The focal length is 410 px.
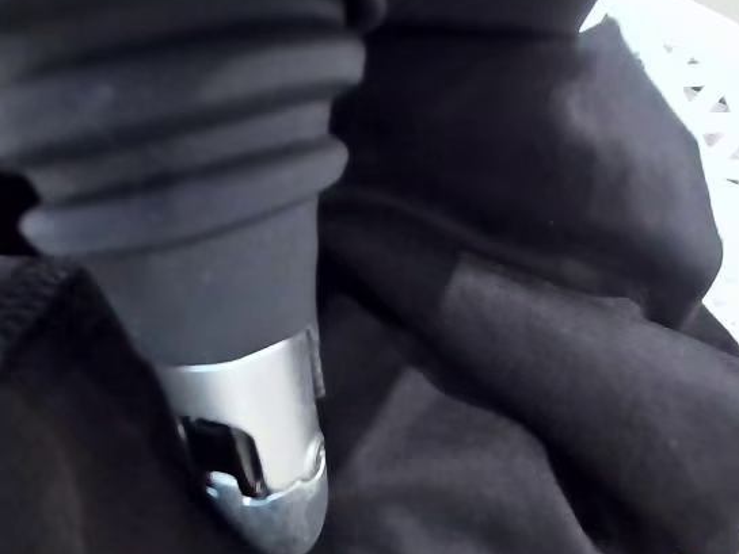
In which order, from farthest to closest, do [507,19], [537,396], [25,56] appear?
[537,396], [507,19], [25,56]

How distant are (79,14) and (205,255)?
0.116 feet

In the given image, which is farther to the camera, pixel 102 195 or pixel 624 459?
pixel 624 459

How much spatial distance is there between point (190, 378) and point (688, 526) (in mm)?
118

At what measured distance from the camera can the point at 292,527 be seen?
0.084 m

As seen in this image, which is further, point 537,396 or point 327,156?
point 537,396

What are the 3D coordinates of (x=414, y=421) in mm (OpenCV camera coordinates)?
(11, 35, 100)

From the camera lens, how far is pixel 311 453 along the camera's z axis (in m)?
0.082

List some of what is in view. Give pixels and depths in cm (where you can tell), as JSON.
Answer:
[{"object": "basket wall", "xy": [723, 94]}, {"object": "black cloth", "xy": [534, 347], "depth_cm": 9.9}]

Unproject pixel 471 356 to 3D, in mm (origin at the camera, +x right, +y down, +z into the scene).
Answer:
(24, 19, 98)

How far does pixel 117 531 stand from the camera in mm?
83

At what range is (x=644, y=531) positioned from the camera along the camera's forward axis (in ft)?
0.339

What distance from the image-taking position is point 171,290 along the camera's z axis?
0.068 meters

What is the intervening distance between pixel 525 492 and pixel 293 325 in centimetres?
6.7

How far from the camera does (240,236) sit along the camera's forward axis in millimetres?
68

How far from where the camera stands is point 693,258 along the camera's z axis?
10.4cm

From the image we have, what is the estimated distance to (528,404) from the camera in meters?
0.100

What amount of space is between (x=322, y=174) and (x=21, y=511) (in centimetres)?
8.8
